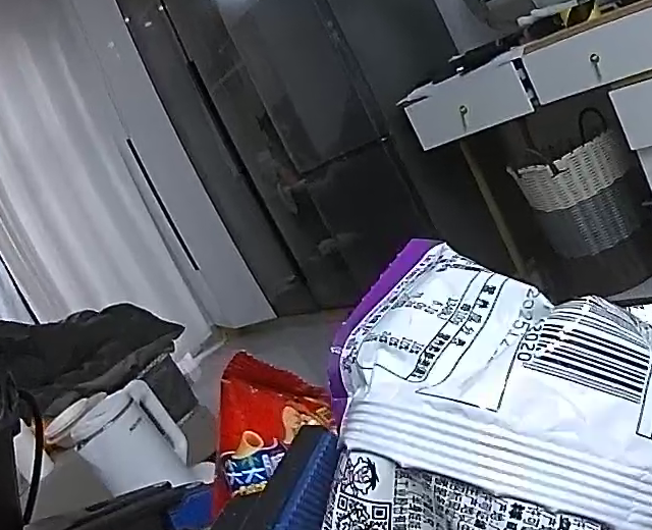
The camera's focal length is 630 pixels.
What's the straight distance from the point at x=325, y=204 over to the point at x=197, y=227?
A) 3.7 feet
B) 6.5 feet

A

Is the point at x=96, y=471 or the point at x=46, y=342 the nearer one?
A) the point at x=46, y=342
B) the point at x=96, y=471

B

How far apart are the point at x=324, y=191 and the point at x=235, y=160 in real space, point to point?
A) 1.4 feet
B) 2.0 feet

B

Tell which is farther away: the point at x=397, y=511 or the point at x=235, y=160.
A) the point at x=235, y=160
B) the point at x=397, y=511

A

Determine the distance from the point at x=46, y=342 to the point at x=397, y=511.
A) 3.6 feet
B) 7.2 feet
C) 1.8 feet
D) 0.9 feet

B

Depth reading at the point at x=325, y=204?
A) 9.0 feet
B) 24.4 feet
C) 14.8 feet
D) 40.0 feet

A

